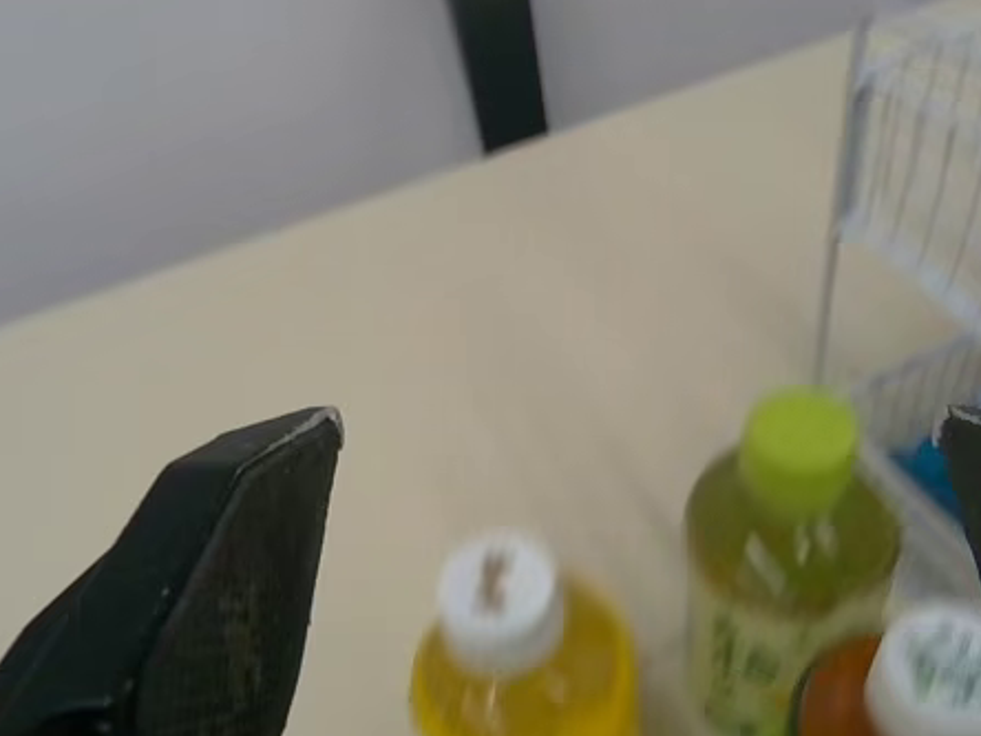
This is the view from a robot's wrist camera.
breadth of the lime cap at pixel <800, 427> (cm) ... 3.0
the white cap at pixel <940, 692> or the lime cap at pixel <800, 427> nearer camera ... white cap
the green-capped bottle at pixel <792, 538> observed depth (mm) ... 238
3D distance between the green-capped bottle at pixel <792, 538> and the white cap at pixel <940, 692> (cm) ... 6.7
